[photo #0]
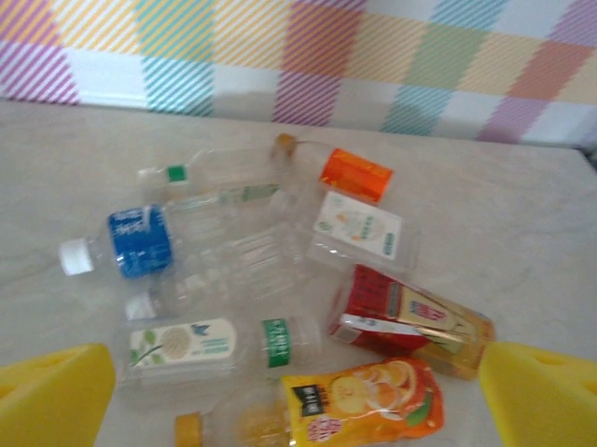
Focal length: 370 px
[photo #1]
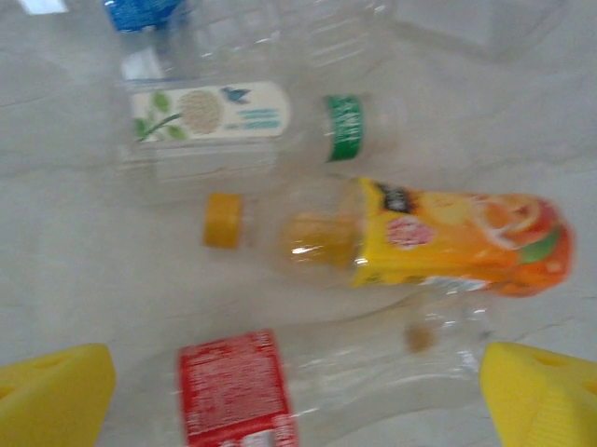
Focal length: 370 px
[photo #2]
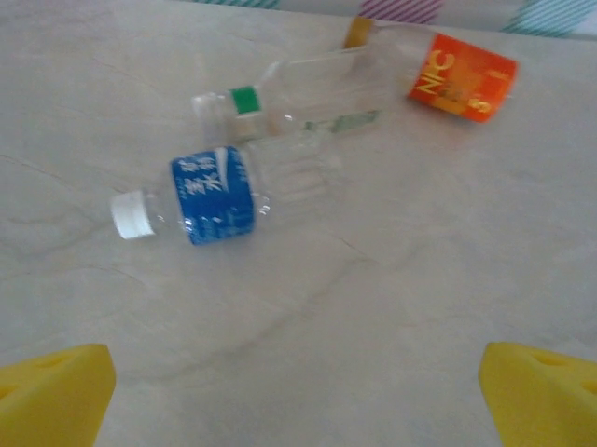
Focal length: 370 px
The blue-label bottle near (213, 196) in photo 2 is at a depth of 231 mm.
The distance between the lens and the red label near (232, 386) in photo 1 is 155 mm.
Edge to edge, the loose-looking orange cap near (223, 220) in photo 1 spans 19 mm.
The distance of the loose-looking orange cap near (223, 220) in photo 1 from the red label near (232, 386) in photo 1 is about 79 mm.
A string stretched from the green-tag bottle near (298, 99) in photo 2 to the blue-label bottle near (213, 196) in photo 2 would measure 109 mm.
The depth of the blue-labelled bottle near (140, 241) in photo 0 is 318 mm.
